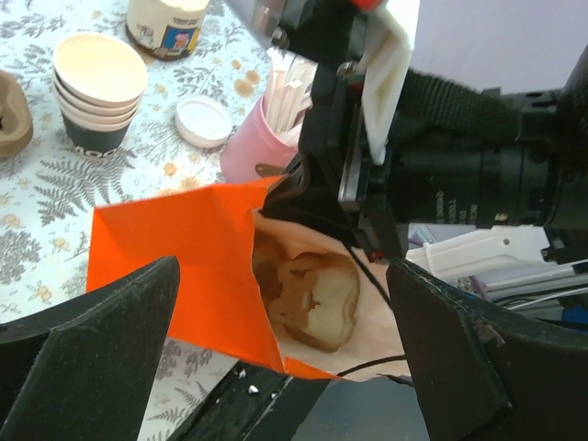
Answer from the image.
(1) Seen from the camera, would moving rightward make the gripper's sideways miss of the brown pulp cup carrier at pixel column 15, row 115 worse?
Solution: yes
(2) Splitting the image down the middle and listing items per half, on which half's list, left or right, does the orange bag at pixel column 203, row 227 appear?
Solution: left
